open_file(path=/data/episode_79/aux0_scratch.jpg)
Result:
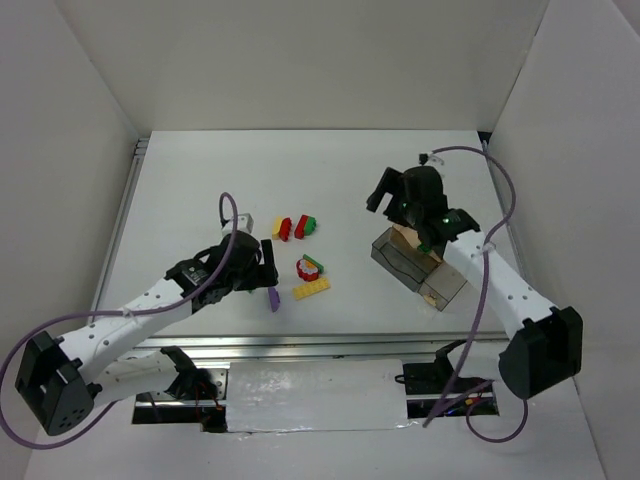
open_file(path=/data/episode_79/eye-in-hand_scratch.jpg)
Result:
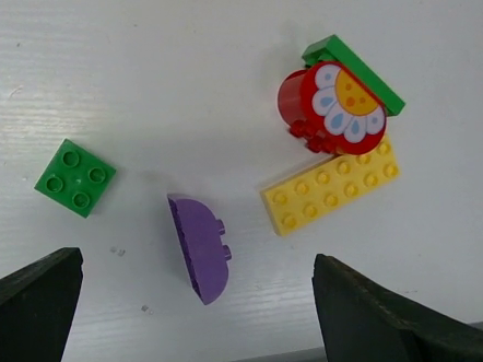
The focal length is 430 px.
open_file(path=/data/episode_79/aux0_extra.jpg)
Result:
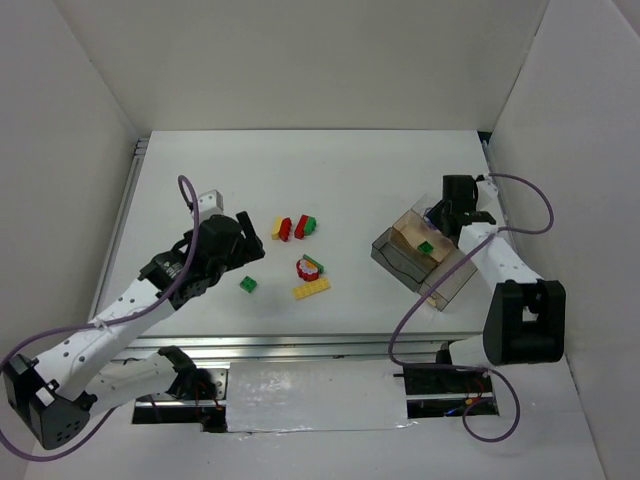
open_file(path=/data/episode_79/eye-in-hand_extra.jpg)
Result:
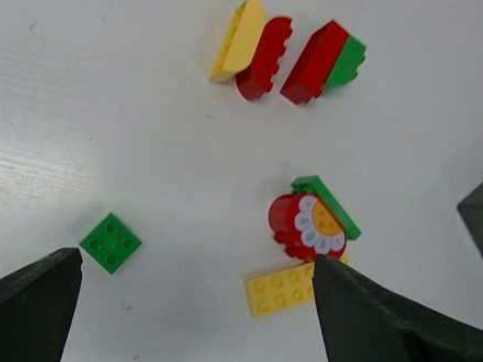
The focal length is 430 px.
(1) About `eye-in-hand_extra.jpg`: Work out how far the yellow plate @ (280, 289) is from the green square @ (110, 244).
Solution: ~142 mm
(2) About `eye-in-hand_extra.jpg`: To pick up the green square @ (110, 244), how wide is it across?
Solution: ~32 mm
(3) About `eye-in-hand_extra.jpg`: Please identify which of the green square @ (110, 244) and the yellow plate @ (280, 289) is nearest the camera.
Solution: The green square
